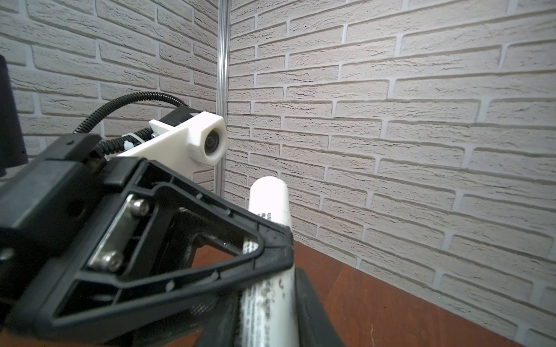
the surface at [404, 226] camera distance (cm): 50.4
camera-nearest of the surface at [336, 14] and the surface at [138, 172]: surface at [138, 172]
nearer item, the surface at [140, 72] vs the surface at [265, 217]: surface at [265, 217]
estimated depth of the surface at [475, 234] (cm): 42.9
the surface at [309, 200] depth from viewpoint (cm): 65.7
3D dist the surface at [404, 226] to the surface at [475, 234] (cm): 12.6
